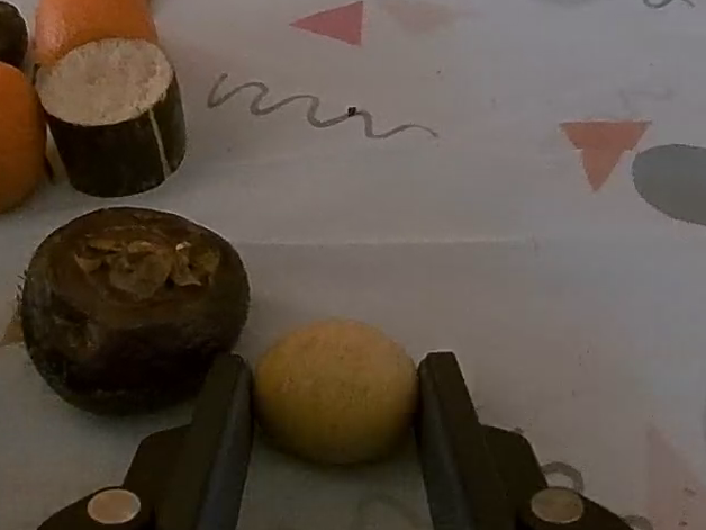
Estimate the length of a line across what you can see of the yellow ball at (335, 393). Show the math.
True size ≈ 2.5 cm
Edge pixels: (335, 319), (335, 464)
Apparent size = 464 − 319 = 145 px
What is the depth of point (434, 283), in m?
0.14
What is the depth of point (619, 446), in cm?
11.0
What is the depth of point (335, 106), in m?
0.19
